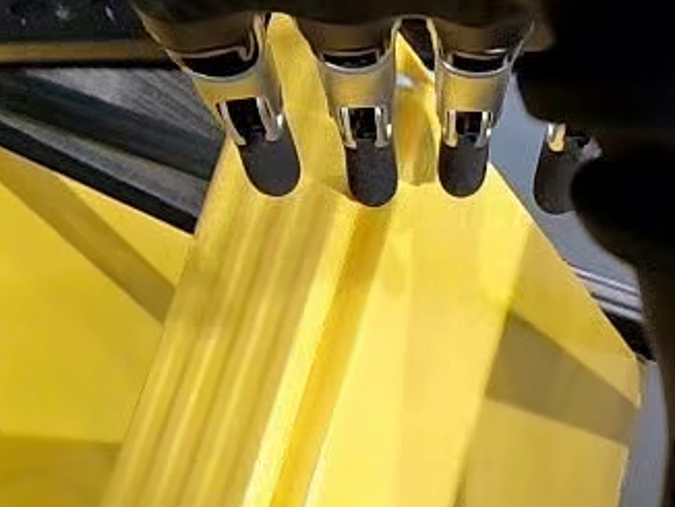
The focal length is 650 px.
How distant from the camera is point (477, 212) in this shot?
206 mm

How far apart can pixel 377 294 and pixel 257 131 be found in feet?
0.167

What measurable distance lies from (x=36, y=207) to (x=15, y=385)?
0.447 ft

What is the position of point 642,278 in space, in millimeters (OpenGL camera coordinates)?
(29, -2, -59)

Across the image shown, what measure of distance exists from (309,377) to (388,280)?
0.109 feet

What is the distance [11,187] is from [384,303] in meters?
0.435

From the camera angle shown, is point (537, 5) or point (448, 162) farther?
point (448, 162)

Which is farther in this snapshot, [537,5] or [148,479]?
[148,479]

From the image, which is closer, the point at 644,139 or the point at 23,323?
the point at 644,139

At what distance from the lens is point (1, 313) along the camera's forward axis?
20.01 inches

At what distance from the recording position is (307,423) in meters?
0.159

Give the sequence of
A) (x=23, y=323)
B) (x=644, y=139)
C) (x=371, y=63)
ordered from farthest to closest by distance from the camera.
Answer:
1. (x=23, y=323)
2. (x=371, y=63)
3. (x=644, y=139)

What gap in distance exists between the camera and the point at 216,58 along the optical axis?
126mm

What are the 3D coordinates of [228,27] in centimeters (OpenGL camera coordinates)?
(-1.7, 3.6, -11.4)

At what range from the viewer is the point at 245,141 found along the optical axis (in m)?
0.149

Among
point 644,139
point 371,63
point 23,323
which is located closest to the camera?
point 644,139

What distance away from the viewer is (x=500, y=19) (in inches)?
3.89

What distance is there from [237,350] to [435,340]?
0.062 meters

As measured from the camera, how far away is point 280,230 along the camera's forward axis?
17.2 cm

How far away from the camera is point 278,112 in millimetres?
147

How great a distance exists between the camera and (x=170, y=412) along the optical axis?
175 millimetres

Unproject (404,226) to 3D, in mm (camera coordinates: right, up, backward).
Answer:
(18, 7, -176)

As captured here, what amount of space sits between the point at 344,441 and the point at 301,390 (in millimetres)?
18
